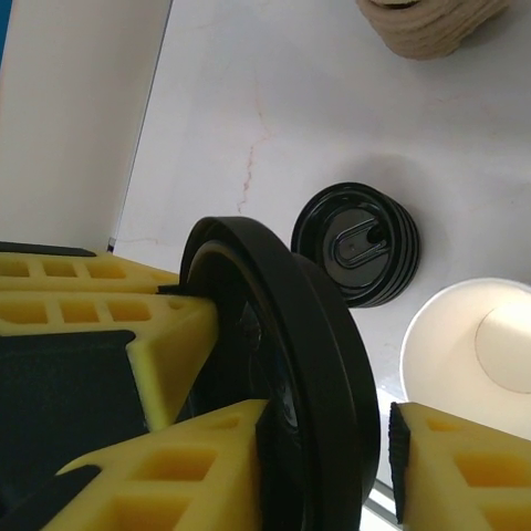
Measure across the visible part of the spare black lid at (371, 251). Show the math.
Actual size ~ 9.5 cm
Edge pixels: (314, 196), (407, 286)
Size in the image = sqrt((407 - 314)**2 + (286 - 196)**2) = 129 px
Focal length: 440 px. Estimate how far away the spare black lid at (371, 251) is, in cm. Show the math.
Depth = focal length * actual size / size in the image = 440 * 9.5 / 129 = 32.4 cm
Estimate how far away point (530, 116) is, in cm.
30.0
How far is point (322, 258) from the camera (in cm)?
33.4
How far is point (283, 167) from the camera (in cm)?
41.5
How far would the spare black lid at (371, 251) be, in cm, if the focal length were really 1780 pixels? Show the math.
Depth = focal length * actual size / size in the image = 1780 * 9.5 / 129 = 131.1 cm
